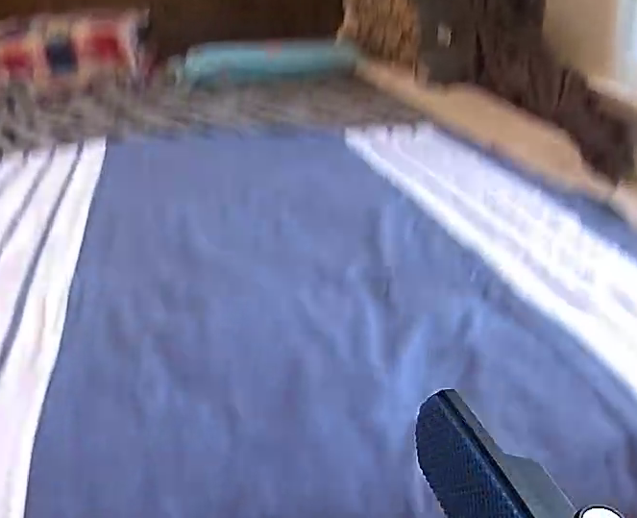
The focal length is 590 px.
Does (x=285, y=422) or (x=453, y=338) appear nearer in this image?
(x=285, y=422)

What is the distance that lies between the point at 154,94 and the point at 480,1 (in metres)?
0.947

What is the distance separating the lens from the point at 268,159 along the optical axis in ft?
3.203

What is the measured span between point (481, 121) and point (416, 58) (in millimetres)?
541

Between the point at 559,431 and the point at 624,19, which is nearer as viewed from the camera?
the point at 559,431

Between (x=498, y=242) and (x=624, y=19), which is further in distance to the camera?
(x=624, y=19)

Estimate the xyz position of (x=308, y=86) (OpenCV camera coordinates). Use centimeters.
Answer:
(-1.6, -49.1, 166.0)

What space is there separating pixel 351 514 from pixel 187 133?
0.932m

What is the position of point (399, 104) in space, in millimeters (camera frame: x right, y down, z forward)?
(214, -383, 1460)

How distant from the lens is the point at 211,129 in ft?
3.843

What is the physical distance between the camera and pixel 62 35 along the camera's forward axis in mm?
1556

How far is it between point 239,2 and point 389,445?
6.238 feet

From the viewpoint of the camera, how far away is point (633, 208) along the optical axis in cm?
87.7

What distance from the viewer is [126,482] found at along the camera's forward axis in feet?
1.077

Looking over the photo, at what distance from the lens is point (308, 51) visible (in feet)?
5.717

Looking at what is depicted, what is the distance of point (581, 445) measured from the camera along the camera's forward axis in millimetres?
384

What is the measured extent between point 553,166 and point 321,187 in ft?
1.834

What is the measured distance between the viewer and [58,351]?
44.3 centimetres

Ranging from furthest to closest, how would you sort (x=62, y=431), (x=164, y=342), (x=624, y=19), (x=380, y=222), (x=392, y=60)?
1. (x=392, y=60)
2. (x=624, y=19)
3. (x=380, y=222)
4. (x=164, y=342)
5. (x=62, y=431)

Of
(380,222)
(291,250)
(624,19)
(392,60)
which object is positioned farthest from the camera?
(392,60)

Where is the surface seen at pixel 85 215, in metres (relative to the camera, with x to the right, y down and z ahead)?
(-0.298, -0.056, 0.720)

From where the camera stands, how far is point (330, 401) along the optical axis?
0.410 meters

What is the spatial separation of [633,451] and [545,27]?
136.2 cm
